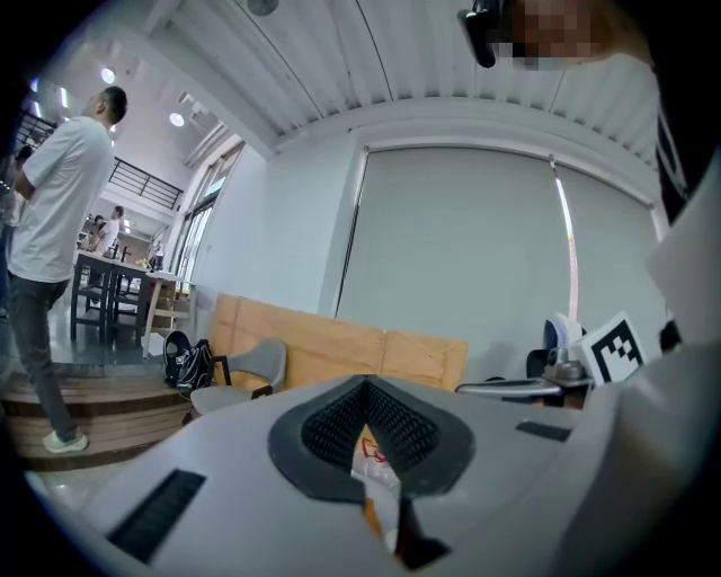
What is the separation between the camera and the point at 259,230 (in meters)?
1.409

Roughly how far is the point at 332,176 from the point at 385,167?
49.0 centimetres

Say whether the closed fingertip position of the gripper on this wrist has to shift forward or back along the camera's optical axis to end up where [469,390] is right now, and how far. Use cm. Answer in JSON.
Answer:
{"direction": "forward", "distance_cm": 3.7}

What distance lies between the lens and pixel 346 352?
89.9cm

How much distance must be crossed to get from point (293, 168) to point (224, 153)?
4.707m

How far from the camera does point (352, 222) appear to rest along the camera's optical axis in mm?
1324

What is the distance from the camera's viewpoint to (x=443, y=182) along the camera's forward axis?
1.129 meters

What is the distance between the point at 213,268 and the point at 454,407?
2.402 m

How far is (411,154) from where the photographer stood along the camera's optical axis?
1.256 meters

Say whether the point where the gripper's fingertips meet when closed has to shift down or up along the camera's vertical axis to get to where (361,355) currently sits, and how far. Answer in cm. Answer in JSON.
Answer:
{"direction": "down", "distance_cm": 30.5}

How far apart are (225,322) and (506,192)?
2535mm

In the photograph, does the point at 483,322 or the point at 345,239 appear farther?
the point at 345,239

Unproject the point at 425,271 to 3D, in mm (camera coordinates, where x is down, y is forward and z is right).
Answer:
(-116, 1088, 425)

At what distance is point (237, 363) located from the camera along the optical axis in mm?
939

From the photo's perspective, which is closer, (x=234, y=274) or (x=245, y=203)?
(x=234, y=274)

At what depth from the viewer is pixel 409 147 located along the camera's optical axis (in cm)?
125.3

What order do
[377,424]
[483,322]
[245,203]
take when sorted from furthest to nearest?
[245,203] > [483,322] > [377,424]

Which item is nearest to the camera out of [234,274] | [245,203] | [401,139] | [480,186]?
[480,186]

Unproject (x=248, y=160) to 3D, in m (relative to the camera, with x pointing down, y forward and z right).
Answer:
(-1.935, 1.923, -1.705)

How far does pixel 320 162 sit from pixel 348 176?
0.387m

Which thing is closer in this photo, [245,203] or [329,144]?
[329,144]

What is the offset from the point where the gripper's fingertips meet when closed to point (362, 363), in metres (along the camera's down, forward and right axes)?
(0.346, 0.750, -0.004)

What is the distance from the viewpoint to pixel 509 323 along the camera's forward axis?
85.5 cm

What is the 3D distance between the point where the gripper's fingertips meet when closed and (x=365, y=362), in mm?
819

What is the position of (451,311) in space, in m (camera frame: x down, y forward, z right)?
(0.146, 0.994, 0.566)

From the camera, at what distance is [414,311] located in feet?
3.517

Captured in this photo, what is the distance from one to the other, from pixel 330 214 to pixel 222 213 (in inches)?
74.35
